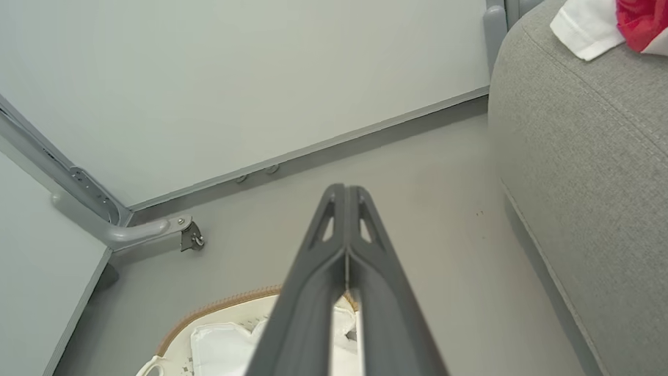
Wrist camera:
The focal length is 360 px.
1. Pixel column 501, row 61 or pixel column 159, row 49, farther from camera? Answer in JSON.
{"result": "pixel column 159, row 49"}
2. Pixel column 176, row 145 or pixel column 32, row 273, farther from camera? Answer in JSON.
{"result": "pixel column 176, row 145"}
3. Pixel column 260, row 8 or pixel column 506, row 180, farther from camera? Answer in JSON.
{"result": "pixel column 260, row 8"}
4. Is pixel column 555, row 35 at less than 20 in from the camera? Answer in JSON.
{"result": true}
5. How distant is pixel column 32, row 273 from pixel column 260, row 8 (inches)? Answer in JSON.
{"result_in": 25.5}
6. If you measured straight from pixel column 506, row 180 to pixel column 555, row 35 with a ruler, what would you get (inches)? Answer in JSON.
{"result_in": 8.0}
